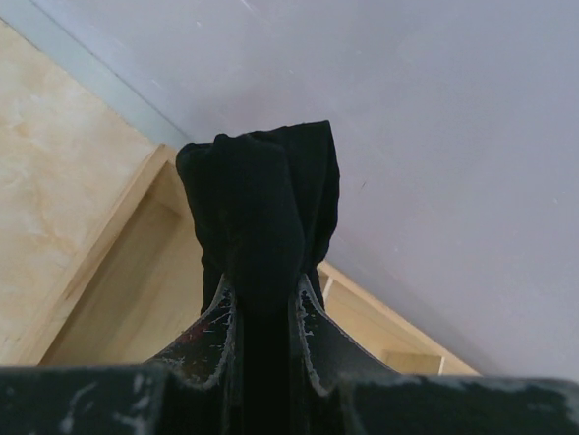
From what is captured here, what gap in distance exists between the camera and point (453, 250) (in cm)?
25.2

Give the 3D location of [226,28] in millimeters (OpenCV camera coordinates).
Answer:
(-29, -86, 194)

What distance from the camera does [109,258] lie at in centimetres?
20.9

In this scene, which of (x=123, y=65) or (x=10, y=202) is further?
(x=123, y=65)

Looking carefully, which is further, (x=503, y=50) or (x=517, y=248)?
(x=517, y=248)

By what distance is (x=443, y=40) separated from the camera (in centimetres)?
15.8

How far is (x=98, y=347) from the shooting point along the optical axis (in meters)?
0.199

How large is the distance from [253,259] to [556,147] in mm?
133

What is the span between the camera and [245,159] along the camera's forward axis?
0.400ft

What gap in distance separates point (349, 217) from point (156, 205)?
0.119 metres

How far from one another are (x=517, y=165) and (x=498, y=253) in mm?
69

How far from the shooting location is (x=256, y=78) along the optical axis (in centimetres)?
21.2

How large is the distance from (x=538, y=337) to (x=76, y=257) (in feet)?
0.944

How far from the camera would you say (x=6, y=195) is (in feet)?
0.628

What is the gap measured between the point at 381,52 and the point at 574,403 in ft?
0.534

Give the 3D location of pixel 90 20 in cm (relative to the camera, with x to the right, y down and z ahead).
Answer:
(-10.0, -9.9, 21.3)

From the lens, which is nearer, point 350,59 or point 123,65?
point 350,59

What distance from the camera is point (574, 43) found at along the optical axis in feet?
0.449

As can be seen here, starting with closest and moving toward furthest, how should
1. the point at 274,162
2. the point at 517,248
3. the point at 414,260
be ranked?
the point at 274,162
the point at 517,248
the point at 414,260

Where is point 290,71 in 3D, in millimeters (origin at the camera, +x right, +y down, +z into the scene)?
(0, -68, 200)

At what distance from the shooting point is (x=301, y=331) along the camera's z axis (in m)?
0.093

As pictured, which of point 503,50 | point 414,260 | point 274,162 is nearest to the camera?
point 274,162

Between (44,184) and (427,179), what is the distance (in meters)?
0.189
